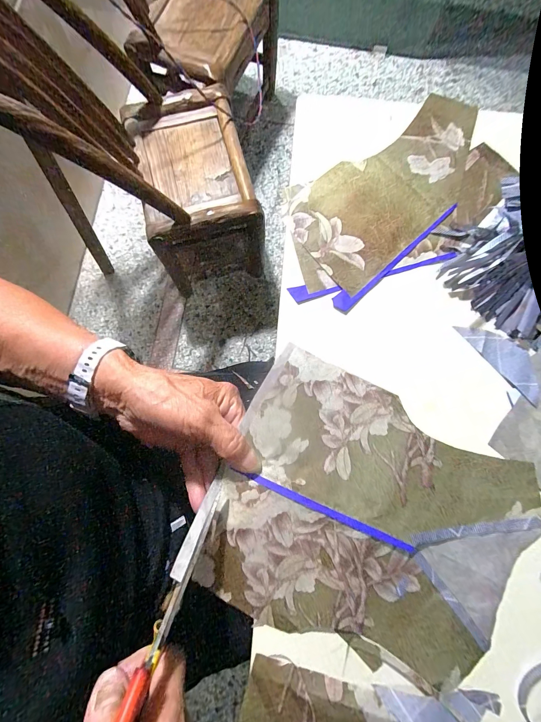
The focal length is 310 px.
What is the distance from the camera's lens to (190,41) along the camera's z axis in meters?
0.75

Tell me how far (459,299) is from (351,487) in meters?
0.19

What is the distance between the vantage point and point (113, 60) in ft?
2.06

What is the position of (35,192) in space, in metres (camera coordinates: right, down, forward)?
(-0.566, -0.405, 0.737)

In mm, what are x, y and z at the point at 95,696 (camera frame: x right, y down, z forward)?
(-98, 188, 171)

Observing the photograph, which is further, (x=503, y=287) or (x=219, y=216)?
(x=219, y=216)

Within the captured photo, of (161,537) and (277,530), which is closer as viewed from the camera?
(277,530)

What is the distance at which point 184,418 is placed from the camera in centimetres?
22.3

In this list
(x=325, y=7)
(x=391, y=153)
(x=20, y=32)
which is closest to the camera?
(x=391, y=153)

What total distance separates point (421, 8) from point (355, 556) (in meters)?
1.64

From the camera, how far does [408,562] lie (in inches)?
9.42

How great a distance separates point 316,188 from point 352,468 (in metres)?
0.26

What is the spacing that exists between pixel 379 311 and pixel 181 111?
0.76 metres

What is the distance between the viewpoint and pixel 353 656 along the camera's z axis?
22.9 centimetres

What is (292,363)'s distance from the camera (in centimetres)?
26.5

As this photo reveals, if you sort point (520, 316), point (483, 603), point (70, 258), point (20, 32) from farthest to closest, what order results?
point (70, 258) > point (20, 32) > point (520, 316) > point (483, 603)

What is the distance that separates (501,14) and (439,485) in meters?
1.69

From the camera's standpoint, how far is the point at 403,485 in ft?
0.80

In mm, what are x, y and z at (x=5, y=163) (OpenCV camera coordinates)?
(-569, -424, 659)

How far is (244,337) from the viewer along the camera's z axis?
0.95 m

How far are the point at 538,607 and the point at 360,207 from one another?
0.36 metres

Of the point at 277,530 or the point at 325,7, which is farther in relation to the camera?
the point at 325,7

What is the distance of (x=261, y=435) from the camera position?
25.7 cm
